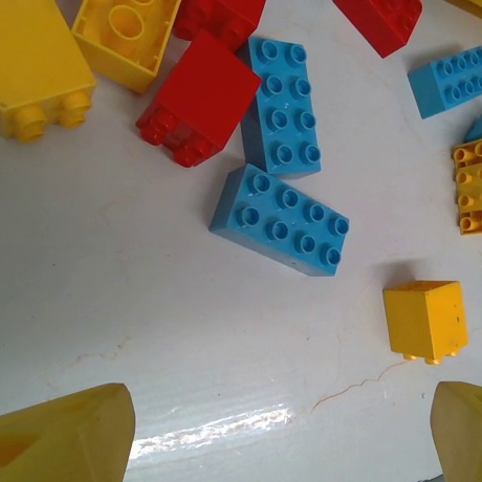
- Imagine looking back at the camera from the far side of the scene. Would the blue lego at pixel (281, 218) be on your left or right compared to the yellow lego at pixel (424, 320)?
- right
- If a robot that mixes up left and right were told to grab the one on the right in this view, which of the yellow lego at pixel (424, 320) or the blue lego at pixel (281, 218) would it grab?
- the blue lego
